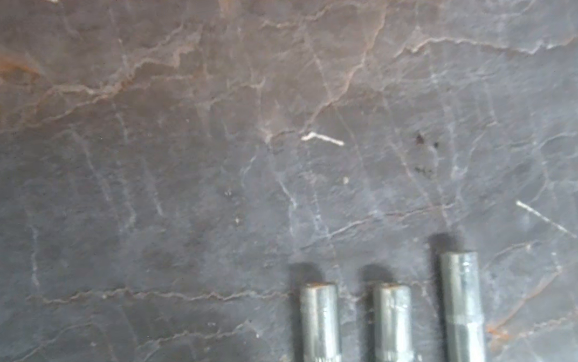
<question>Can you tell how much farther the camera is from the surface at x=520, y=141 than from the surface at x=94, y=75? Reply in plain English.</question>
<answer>With the surface at x=94, y=75 set to zero depth, the surface at x=520, y=141 sits at 1.4in.</answer>
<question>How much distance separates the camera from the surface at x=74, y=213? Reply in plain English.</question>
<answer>The photo places the surface at x=74, y=213 at a depth of 4.0in.</answer>
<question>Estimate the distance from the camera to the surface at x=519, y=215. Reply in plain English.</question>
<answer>The distance between the lens and the surface at x=519, y=215 is 5.5in.</answer>
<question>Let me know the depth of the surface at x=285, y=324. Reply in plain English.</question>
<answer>In camera coordinates, the surface at x=285, y=324 has a depth of 4.4in.</answer>
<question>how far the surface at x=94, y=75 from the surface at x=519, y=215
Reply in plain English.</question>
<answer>The surface at x=94, y=75 and the surface at x=519, y=215 are 6.0in apart.</answer>
